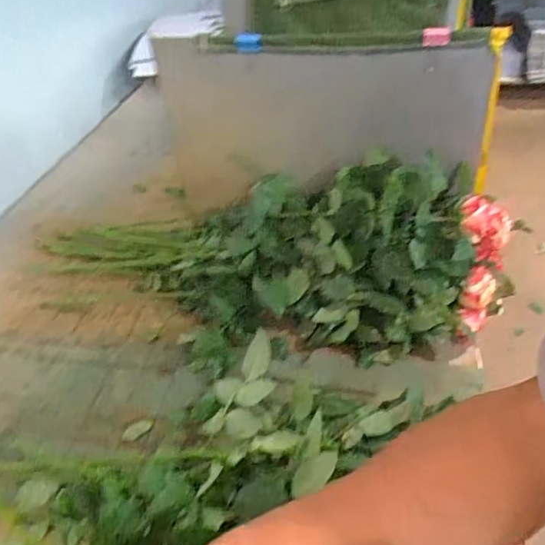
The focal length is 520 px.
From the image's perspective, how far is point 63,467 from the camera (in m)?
0.657

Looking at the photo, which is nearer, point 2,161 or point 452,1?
point 452,1

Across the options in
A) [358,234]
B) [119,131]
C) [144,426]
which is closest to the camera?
[144,426]

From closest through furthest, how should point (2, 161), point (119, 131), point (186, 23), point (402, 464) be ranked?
point (402, 464), point (119, 131), point (2, 161), point (186, 23)

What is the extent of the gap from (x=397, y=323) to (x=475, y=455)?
0.426 metres

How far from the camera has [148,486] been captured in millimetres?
613

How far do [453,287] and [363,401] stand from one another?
0.204 metres

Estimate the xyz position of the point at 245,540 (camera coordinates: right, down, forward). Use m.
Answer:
(-0.016, 0.167, 0.328)

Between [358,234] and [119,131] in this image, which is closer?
[358,234]

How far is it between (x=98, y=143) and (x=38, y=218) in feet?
1.104

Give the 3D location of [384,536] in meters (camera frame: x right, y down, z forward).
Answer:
(0.071, 0.166, 0.327)

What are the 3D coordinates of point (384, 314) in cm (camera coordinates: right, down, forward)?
(16.5, 6.1, 75.4)

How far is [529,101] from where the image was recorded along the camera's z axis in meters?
2.236

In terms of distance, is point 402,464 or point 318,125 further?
point 318,125

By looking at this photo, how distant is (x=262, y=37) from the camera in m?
0.683

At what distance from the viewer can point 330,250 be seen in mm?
793

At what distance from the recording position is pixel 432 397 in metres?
0.707

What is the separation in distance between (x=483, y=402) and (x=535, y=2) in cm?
228.6

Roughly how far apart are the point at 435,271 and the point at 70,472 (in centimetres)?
54.9

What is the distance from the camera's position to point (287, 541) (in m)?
0.326

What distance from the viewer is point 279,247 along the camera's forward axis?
0.813m

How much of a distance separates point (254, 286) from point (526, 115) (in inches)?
77.53

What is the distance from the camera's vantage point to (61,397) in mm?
778
